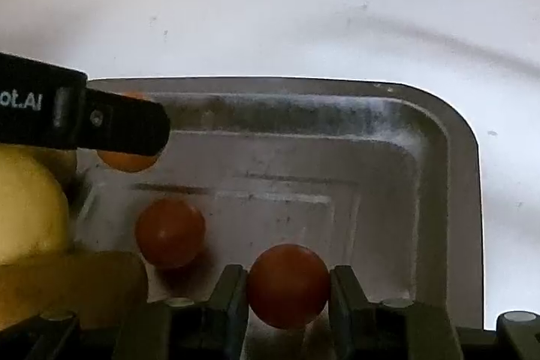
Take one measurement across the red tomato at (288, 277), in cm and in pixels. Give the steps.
Actual span: about 2.2 cm
Edges: (288, 243), (288, 331)
Apparent span = 331 - 243 = 88 px
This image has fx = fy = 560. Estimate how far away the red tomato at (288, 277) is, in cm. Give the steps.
Depth = focal length * actual span / apparent span = 560 * 2.2 / 88 = 14.0 cm
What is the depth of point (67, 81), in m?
0.120
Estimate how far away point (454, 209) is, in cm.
18.5
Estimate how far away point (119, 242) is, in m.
0.209
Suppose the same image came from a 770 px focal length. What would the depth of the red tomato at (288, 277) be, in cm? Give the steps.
Depth = focal length * actual span / apparent span = 770 * 2.2 / 88 = 19.3 cm
